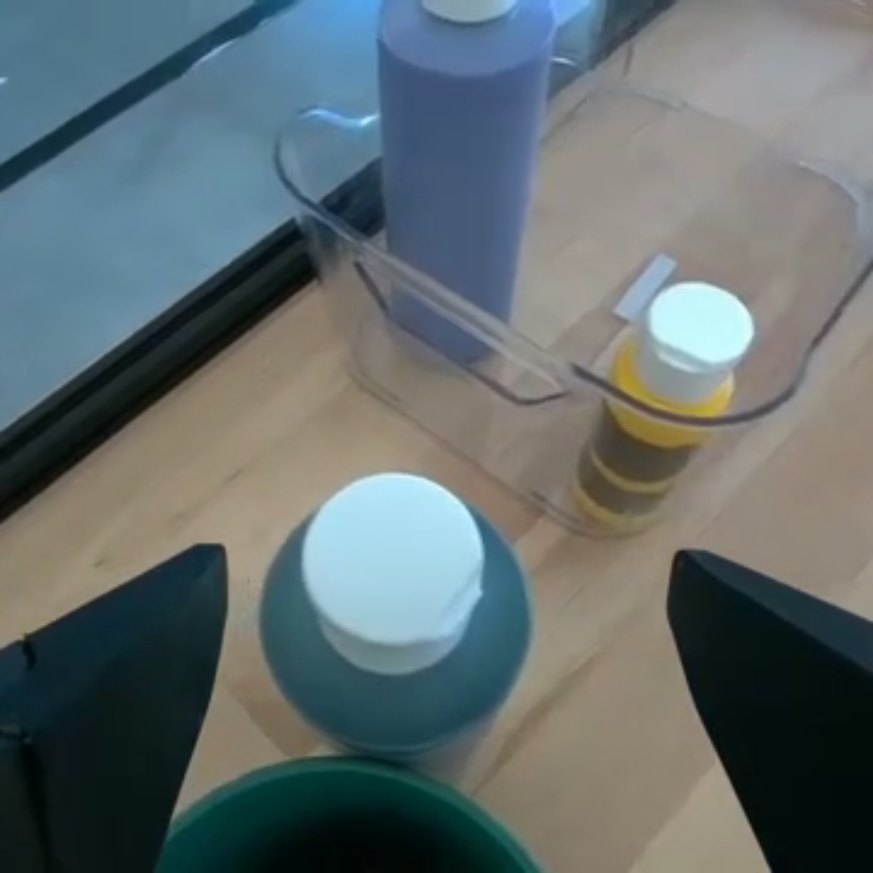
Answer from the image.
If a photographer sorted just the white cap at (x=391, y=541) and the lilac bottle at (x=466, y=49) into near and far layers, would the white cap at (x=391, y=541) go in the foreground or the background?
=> the foreground
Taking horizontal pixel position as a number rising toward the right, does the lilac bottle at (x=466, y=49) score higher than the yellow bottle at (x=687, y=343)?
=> no
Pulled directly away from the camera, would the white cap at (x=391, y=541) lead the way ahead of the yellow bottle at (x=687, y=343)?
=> no
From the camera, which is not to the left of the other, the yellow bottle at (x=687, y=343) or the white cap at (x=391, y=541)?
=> the yellow bottle
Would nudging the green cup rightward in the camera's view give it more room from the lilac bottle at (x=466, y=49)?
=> no
